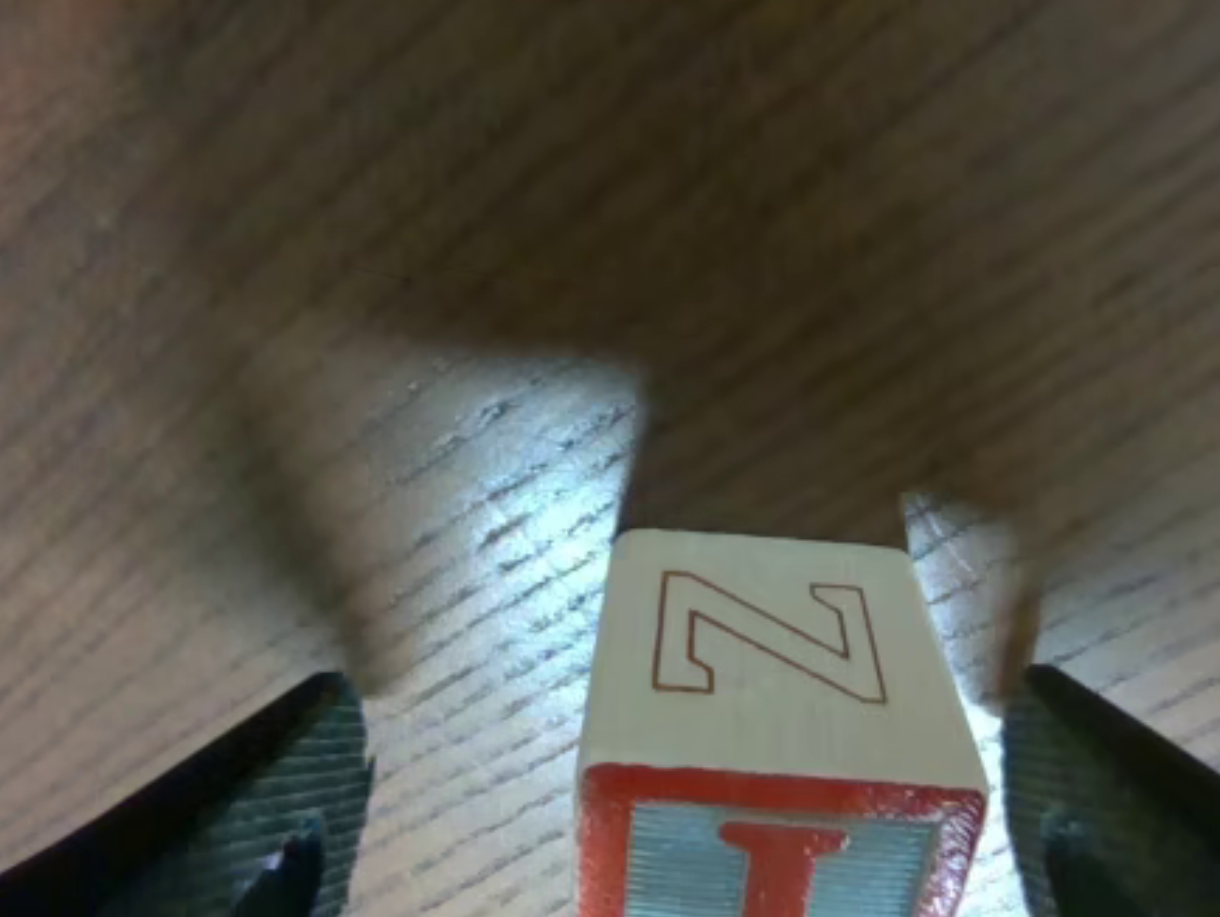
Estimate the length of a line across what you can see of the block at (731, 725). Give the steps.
Actual size ~ 2.9 cm
Edge pixels: (586, 725), (965, 725)
Size in the image = 965 - 586 = 379 px
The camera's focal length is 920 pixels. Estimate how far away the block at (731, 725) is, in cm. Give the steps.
Depth = focal length * actual size / size in the image = 920 * 2.9 / 379 = 7.0 cm
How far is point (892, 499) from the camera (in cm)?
9.0
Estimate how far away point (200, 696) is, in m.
0.105
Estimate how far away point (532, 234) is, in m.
0.081
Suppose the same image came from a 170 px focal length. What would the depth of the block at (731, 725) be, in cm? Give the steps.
Depth = focal length * actual size / size in the image = 170 * 2.9 / 379 = 1.3 cm
